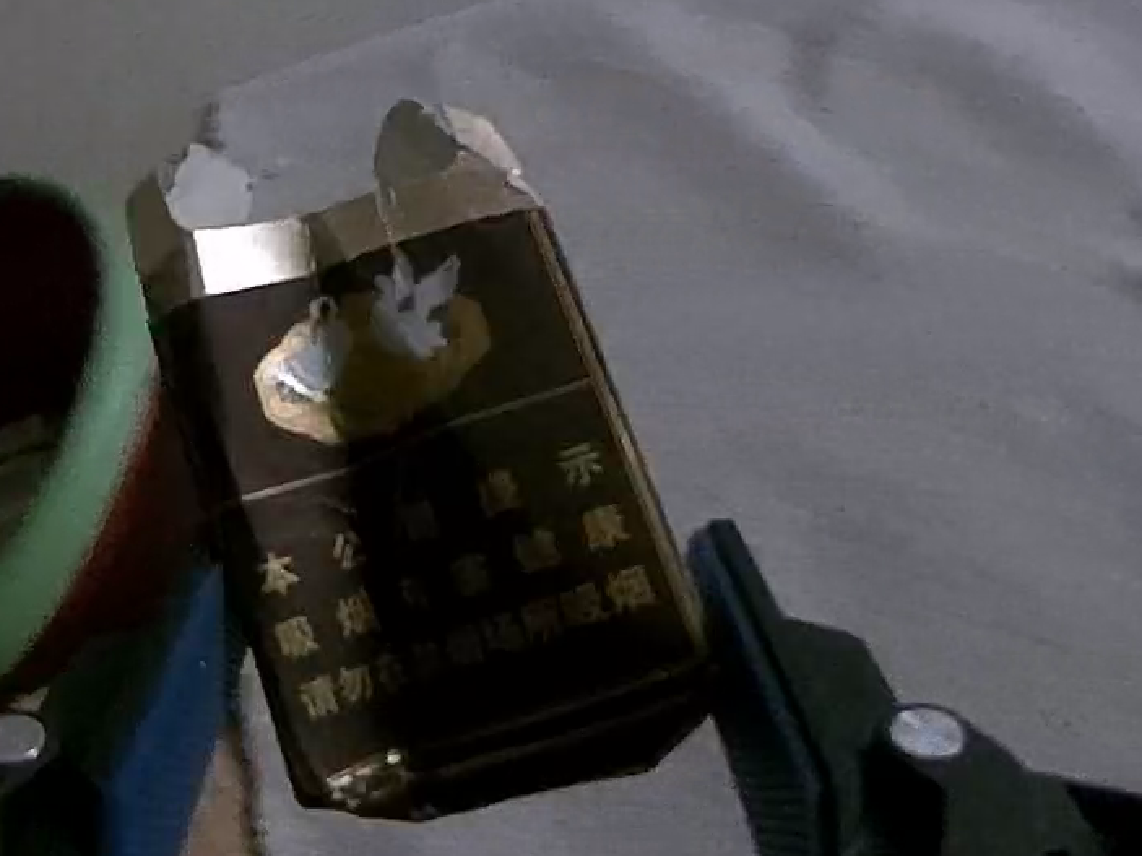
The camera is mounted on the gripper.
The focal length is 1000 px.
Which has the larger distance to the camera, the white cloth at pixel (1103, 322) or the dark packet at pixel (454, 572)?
the white cloth
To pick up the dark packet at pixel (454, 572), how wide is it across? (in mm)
approx. 46 millimetres
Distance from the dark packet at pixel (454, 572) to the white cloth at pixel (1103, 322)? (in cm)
approx. 26.1 centimetres
